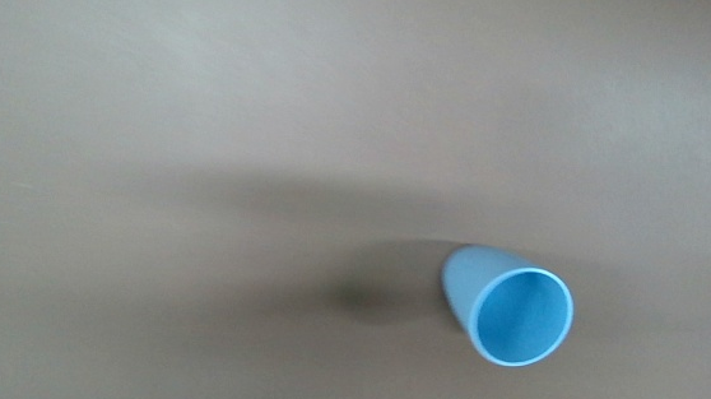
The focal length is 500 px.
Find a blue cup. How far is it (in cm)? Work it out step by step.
Pixel: (511, 305)
Opposite edges: (443, 278), (563, 338)
Size in pixels = sqrt((563 - 443)**2 + (338 - 278)**2) = 134 px
True size ~ 11.0 cm
Distance from the camera = focal length * true size / size in pixels = 500 * 11.0 / 134 = 41.0 cm
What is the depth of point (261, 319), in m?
0.45
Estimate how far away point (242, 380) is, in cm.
46.5
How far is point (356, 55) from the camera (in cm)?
39.8
